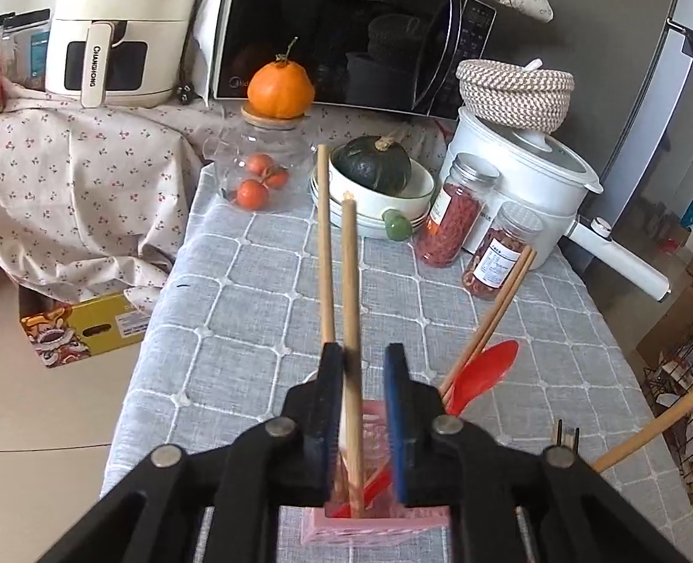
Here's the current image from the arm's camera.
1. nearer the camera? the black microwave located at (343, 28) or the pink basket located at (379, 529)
The pink basket.
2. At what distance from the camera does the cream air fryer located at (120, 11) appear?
12.7 inches.
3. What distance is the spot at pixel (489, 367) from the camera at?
7.3 inches.
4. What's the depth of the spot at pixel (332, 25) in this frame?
16.9 inches.
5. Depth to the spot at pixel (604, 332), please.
17.7 inches.
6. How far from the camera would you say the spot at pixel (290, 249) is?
16.9 inches.
